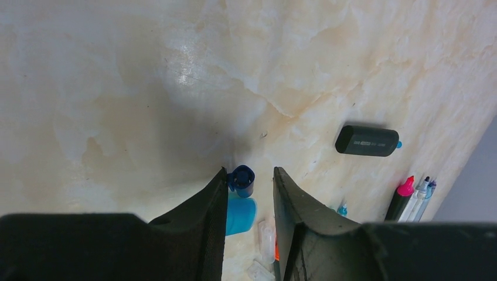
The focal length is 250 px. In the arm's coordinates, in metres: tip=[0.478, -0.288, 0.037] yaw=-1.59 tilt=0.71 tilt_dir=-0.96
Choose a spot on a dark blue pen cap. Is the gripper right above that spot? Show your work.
Dark blue pen cap: at (242, 177)
Going straight down, the gripper lands at: (249, 170)
Gap right in the image ≈ -0.004 m
Gap up in the image ≈ -0.003 m
Image right, in the arm's axes = (cos(yaw), sin(yaw)) = (cos(-1.59), sin(-1.59)) = (-0.019, -1.000)
Image up, in the arm's axes = (-sin(yaw), cos(yaw)) = (1.000, -0.019)
Move = gap right × image right + gap up × image up = -0.004 × (-0.019, -1.000) + (-0.003) × (1.000, -0.019) = (-0.003, 0.004) m
Goal = tip + move = (0.478, -0.288) + (-0.003, 0.004) = (0.475, -0.284) m
Distance to move = √((-0.003)² + 0.004²) = 0.005 m
Lined up (within 0.02 m)? 0.005 < 0.02, so yes
